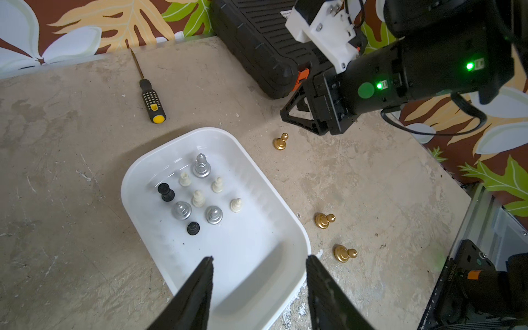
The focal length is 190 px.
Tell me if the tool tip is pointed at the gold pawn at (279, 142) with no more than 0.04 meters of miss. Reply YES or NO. NO.
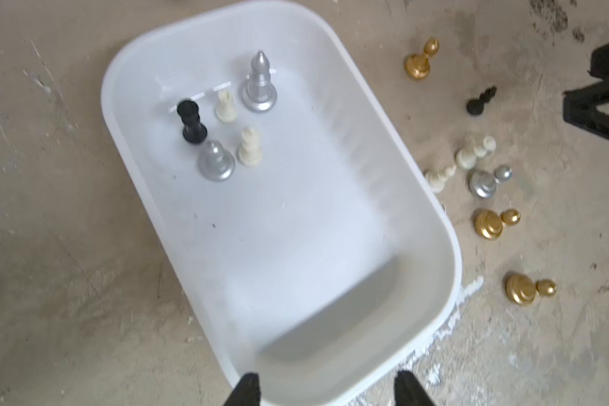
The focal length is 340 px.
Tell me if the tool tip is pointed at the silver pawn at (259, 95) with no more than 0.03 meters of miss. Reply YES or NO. NO.
